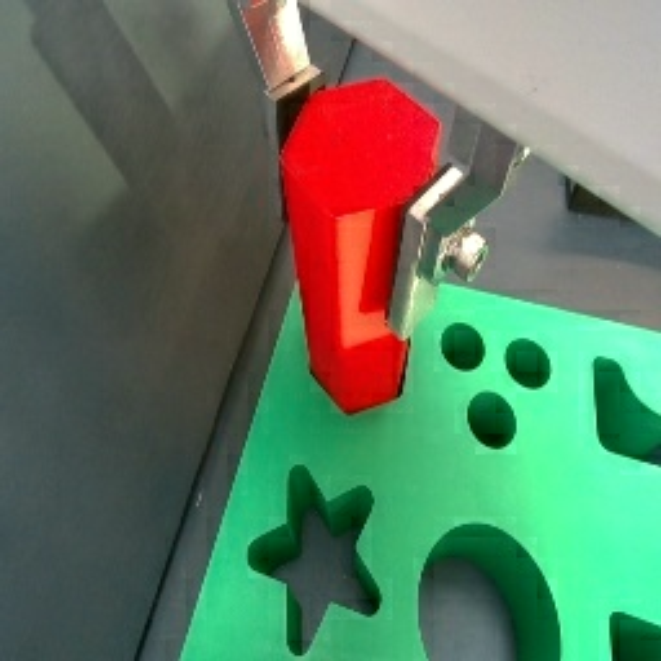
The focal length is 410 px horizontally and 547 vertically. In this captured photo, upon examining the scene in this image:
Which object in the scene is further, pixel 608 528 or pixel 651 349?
pixel 651 349

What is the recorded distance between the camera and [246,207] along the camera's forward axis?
0.290 metres

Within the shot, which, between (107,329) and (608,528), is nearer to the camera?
(608,528)

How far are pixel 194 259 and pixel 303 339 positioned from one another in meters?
0.089

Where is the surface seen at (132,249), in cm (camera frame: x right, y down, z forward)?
(-10.8, -3.6, 22.8)

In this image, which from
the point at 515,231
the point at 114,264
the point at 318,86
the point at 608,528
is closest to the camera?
the point at 318,86

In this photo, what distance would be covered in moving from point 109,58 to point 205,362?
146 millimetres

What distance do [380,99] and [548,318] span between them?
13.4 cm

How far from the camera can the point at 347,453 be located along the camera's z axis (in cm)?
18.7

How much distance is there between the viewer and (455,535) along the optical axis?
0.178m

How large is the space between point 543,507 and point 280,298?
18.8 cm

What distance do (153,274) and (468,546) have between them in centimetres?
20.1

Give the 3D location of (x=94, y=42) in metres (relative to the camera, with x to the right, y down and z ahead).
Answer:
(-0.132, -0.126, 0.232)

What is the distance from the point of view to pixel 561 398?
0.622 feet

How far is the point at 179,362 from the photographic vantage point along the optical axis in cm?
23.7

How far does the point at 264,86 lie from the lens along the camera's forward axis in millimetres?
126

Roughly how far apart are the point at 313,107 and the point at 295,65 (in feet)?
0.036

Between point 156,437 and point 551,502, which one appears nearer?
point 551,502

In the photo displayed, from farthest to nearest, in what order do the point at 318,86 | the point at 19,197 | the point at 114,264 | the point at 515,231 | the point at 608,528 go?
the point at 515,231
the point at 114,264
the point at 19,197
the point at 608,528
the point at 318,86

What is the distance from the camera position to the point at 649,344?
0.198 metres

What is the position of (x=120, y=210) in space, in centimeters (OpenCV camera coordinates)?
(-11.4, -5.2, 22.7)

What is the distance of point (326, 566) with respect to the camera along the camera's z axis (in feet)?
0.689

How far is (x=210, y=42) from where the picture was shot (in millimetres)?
290
